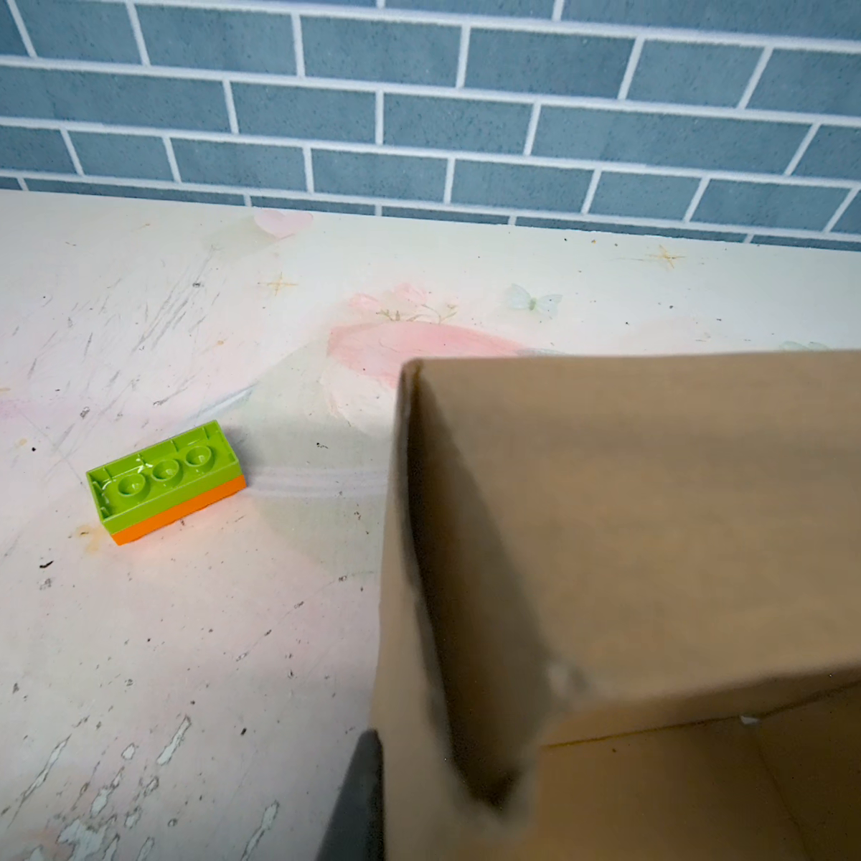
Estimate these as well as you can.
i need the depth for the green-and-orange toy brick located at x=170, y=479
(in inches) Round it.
9 in
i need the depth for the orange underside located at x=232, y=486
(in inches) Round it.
10 in
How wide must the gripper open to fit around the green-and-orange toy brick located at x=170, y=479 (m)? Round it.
0.04 m
